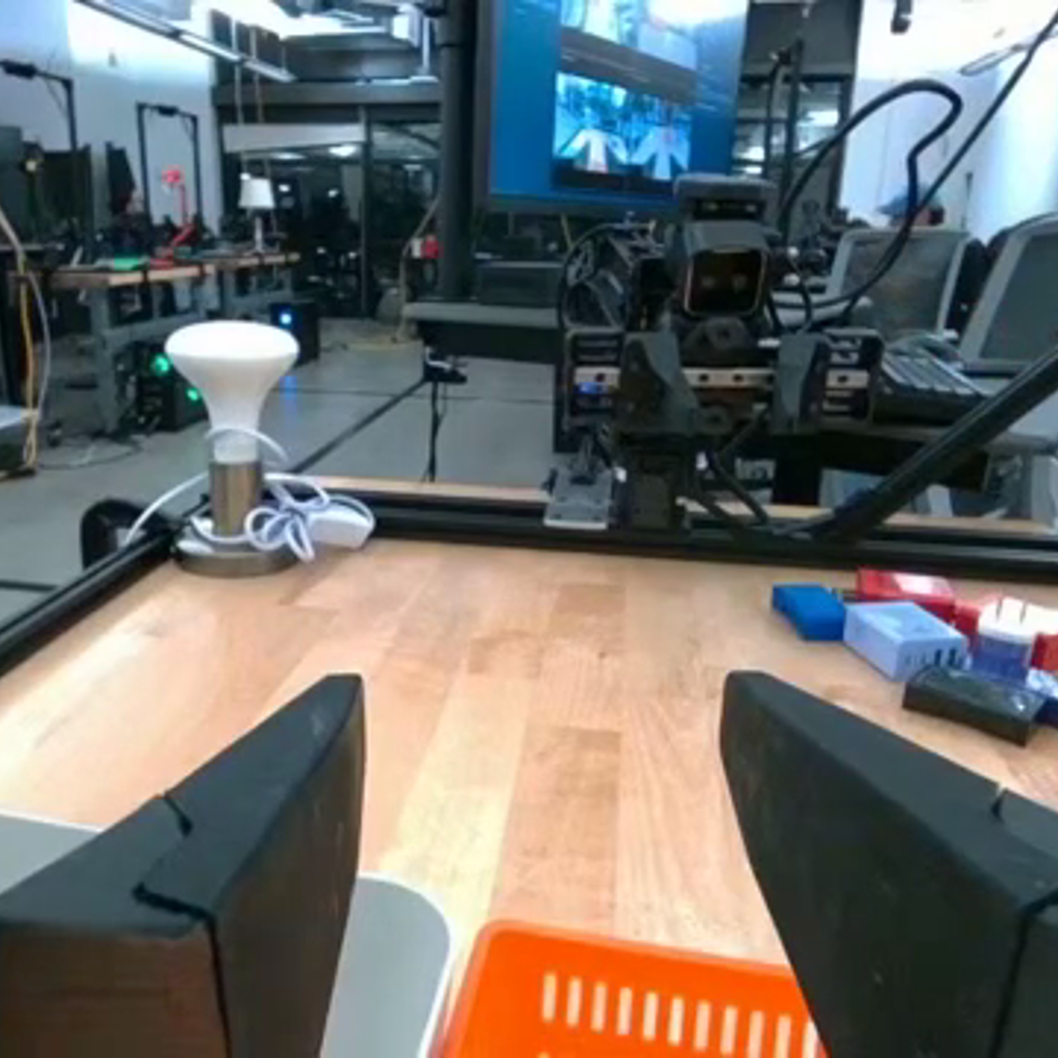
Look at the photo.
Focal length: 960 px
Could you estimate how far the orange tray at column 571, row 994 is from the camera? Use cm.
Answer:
25.6 centimeters, roughly.
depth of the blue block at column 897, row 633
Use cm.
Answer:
54.4 centimeters or so.
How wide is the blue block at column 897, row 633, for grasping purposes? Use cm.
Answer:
Probably around 6.6 centimeters.
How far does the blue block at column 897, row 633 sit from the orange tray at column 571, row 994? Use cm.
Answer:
~37.1 centimeters
